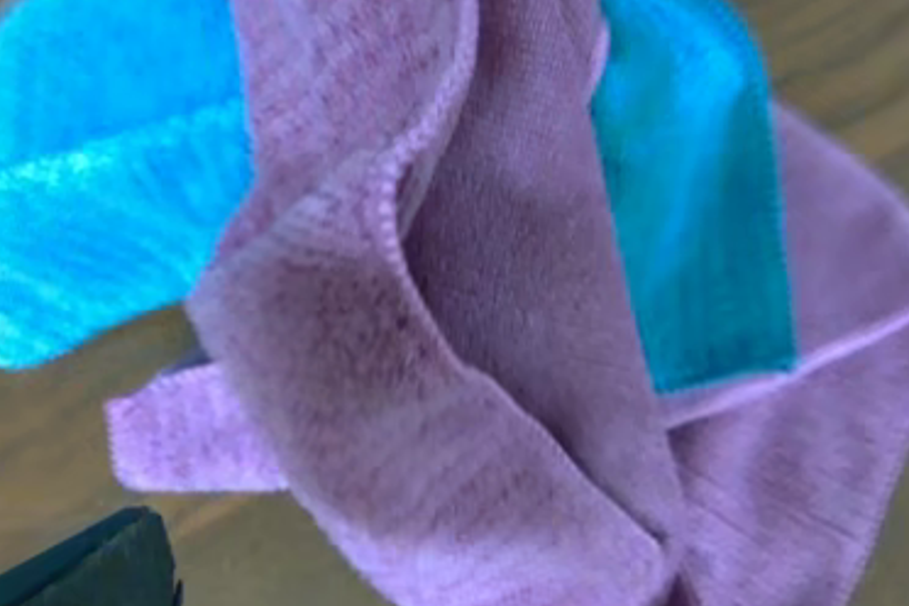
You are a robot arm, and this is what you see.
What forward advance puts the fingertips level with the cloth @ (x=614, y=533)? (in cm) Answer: ~7.3 cm.
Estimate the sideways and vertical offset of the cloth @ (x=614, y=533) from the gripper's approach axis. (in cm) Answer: Right: 1.6 cm and down: 6.1 cm.
